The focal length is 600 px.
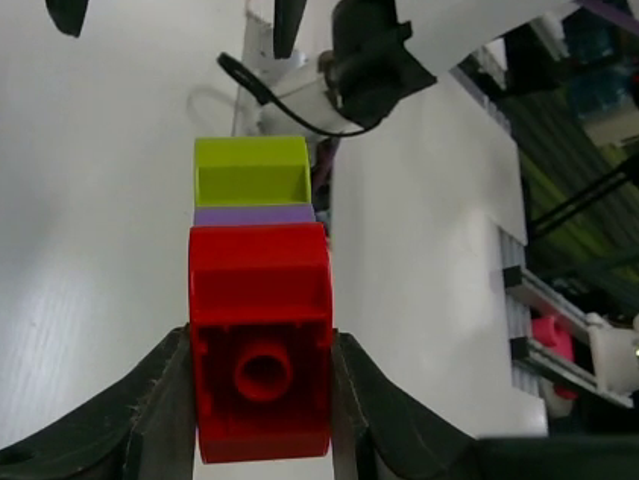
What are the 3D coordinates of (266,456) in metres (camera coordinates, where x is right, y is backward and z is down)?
(-0.013, -0.144, 0.054)

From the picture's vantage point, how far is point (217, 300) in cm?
13.0

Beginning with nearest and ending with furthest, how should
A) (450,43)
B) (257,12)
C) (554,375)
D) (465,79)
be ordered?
1. (450,43)
2. (257,12)
3. (554,375)
4. (465,79)

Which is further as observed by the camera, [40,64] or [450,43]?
[450,43]

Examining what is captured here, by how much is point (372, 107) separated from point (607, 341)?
0.757 metres

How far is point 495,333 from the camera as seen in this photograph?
2.594 feet

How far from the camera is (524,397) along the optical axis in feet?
2.638

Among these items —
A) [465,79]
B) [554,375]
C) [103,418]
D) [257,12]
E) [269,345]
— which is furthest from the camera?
[465,79]

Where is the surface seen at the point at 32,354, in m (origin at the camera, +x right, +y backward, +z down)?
(-0.164, -0.328, 0.065)

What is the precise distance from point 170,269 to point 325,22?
38.4cm

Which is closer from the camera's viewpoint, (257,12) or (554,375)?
(257,12)

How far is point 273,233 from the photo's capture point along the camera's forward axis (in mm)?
139

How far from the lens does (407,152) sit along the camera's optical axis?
743 millimetres

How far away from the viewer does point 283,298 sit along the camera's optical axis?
132mm

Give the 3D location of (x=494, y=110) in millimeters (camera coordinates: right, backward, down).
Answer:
(297, -1039, -220)

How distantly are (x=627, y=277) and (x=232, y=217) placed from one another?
12.121ft

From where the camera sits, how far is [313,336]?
13.5cm

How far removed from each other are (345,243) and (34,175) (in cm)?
30.6

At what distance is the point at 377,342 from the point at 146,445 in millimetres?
507

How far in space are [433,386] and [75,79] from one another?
0.457 metres

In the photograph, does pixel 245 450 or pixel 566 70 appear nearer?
pixel 245 450

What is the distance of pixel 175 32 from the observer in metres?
0.495

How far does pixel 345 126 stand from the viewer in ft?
1.651
